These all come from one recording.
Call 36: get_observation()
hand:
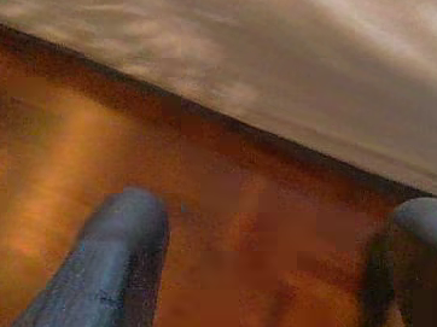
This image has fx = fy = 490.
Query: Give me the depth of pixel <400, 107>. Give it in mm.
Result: 358 millimetres
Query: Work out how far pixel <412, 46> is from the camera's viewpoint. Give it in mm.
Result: 298 millimetres
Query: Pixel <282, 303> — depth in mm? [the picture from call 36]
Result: 662 millimetres
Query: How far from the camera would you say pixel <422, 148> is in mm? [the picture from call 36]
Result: 402 millimetres
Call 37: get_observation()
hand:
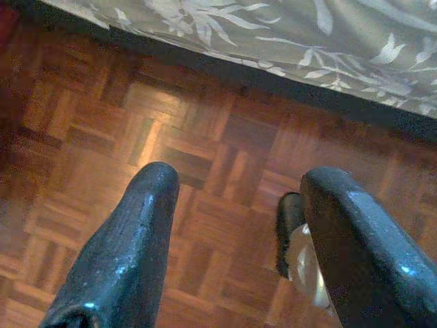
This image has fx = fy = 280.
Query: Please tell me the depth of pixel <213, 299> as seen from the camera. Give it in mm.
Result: 690 millimetres
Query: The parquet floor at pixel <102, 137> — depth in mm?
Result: 699 millimetres
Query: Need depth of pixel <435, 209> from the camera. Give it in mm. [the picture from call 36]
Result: 89 millimetres
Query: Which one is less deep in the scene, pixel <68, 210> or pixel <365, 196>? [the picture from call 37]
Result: Pixel <365, 196>
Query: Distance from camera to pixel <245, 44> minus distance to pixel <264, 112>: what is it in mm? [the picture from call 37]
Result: -244 millimetres
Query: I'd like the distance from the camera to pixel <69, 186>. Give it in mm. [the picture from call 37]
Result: 705 millimetres
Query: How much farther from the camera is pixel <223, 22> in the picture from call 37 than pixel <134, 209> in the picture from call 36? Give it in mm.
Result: 313 millimetres
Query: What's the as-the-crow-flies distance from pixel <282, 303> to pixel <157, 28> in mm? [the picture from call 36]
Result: 423 millimetres
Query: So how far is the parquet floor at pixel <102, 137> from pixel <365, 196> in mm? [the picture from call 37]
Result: 718 millimetres
